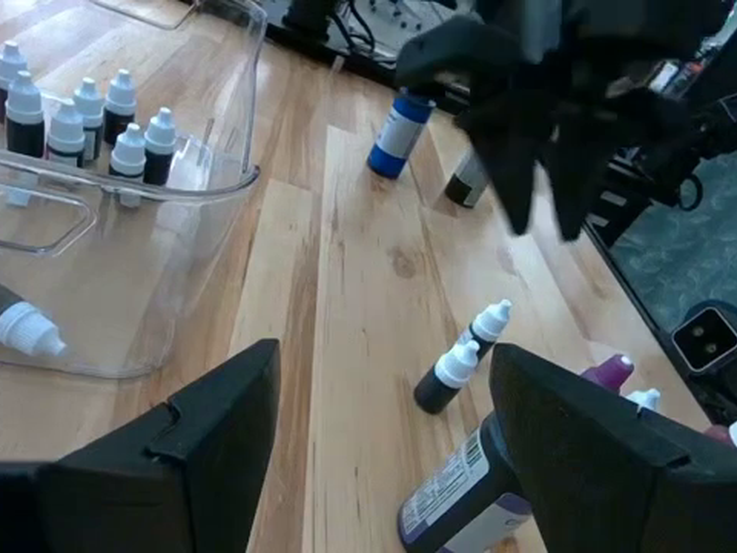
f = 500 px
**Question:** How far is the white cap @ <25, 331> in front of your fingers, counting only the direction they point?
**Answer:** The along-axis distance from the fingertips to the white cap @ <25, 331> works out to 7.6 cm.

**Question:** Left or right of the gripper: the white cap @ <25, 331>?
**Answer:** For alignment with the white cap @ <25, 331>, the direction of travel is left.

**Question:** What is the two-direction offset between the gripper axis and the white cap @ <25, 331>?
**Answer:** To line the gripper up with the white cap @ <25, 331> in its own frame, it should move 13.7 cm left and 2.8 cm down.

